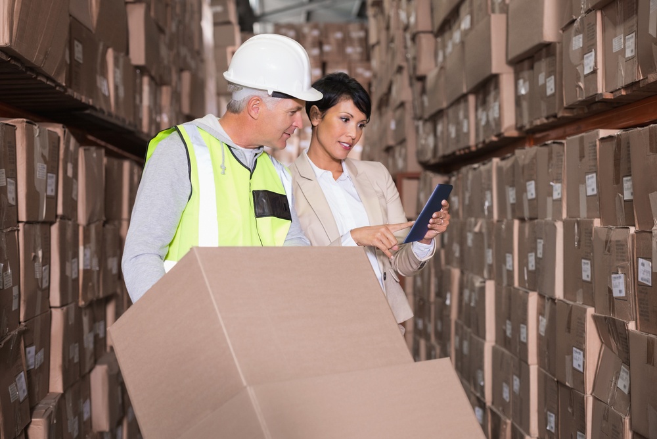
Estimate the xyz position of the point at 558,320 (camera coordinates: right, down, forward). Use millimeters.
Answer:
(926, 408, 2727)

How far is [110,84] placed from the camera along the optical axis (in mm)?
3490

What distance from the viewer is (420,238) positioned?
88.0 inches

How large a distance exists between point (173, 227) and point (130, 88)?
251 cm

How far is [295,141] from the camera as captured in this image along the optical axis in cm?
893

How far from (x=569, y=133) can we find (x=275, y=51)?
1696 mm

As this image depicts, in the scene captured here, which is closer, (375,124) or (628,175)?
(628,175)

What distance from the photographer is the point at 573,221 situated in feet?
8.58

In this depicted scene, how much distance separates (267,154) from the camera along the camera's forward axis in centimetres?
204

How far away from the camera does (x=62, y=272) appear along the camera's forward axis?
2848 mm

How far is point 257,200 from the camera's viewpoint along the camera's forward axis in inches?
71.6

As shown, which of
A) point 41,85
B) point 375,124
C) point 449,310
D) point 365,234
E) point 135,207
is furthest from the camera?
point 375,124

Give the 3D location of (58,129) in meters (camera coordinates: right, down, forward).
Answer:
(-1.14, -0.38, 2.85)

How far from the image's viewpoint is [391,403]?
126 centimetres

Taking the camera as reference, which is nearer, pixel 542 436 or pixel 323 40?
pixel 542 436

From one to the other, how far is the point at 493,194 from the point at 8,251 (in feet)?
7.66

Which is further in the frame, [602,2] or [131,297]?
[602,2]

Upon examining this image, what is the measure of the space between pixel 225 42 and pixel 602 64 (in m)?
5.88

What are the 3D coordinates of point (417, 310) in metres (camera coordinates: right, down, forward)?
(0.73, 0.75, 5.56)

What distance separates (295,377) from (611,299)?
1491 millimetres

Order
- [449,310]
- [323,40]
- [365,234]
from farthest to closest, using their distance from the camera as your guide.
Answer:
1. [323,40]
2. [449,310]
3. [365,234]

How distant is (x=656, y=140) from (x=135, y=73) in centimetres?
301

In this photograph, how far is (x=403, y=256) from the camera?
8.11ft
